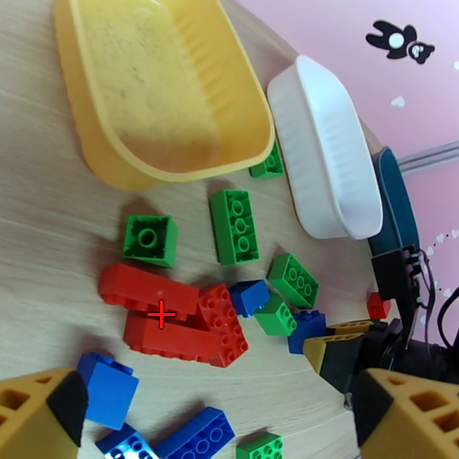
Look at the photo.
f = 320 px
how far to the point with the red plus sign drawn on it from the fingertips 121 mm
